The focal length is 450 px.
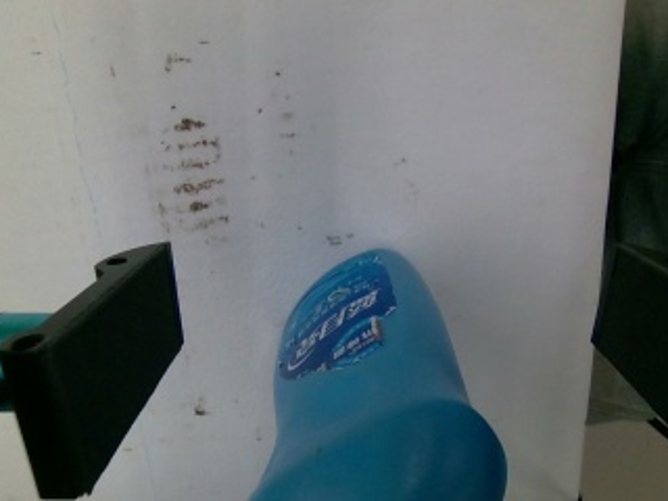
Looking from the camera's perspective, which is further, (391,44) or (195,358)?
(195,358)

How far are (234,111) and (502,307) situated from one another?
19.5cm

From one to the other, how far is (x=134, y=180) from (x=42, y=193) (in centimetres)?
5.3

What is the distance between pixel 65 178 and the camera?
257mm

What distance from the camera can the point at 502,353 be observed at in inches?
11.23

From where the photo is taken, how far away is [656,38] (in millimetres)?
339

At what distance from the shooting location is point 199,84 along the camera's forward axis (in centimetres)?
24.4

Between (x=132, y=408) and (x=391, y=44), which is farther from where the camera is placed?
(x=391, y=44)

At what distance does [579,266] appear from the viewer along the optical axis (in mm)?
271

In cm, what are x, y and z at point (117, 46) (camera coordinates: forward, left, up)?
(24.0, 11.3, 10.7)

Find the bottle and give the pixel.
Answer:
[374,408]

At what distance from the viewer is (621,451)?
1.042 metres

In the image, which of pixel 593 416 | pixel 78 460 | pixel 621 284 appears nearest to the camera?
pixel 78 460

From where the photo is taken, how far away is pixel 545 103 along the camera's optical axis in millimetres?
247

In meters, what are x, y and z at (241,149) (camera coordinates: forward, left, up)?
(0.253, 0.051, 0.056)

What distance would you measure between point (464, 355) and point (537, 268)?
7.1 centimetres

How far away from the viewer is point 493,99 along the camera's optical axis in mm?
246

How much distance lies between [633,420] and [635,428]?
0.794 meters
